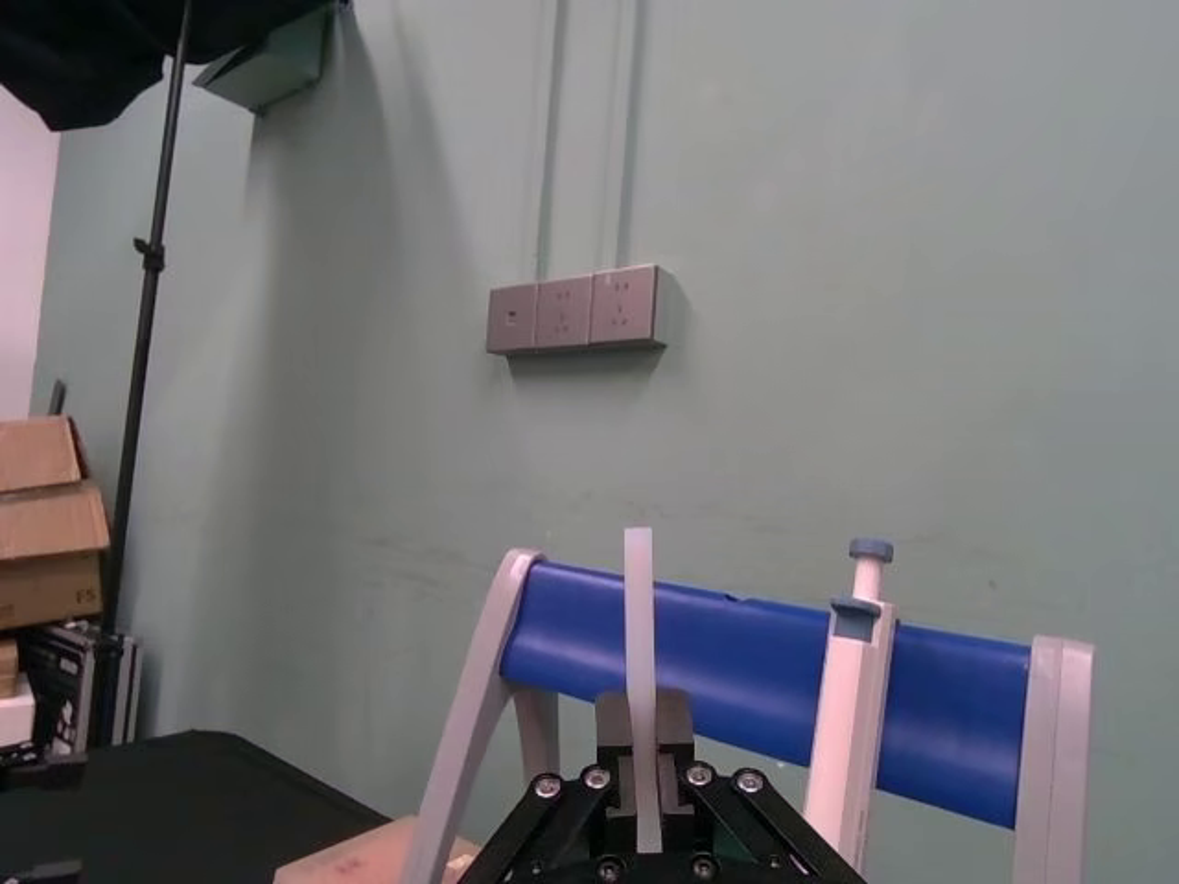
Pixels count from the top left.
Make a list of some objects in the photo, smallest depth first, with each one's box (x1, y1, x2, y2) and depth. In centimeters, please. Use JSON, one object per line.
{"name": "blue folding chair", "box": [403, 551, 1092, 884], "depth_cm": 27.9}
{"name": "black fabric", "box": [0, 731, 387, 884], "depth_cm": 62.9}
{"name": "pink wall socket", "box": [590, 265, 663, 346], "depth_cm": 83.8}
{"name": "pink wall socket", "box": [536, 274, 593, 350], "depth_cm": 89.5}
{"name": "pink wall socket", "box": [486, 284, 538, 354], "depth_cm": 94.7}
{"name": "cardboard box", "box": [0, 639, 18, 676], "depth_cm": 151.4}
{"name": "cardboard box", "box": [0, 418, 109, 630], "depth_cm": 158.4}

